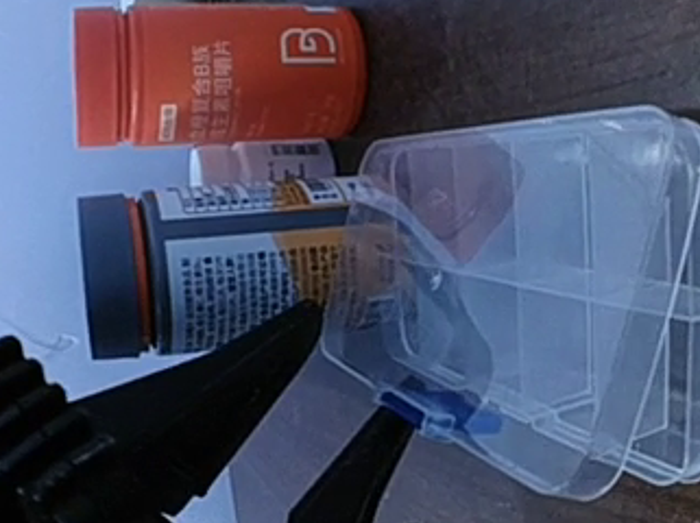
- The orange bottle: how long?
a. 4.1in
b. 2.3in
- a
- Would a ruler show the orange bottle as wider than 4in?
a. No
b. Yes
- a
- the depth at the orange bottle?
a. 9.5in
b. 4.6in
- a
